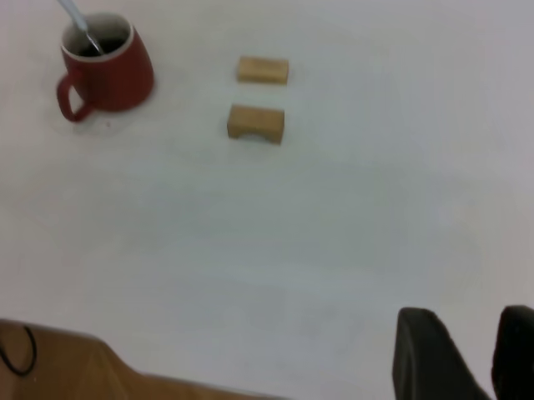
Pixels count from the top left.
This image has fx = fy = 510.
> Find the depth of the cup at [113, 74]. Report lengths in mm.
About 551mm.
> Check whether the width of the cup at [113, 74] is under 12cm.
yes
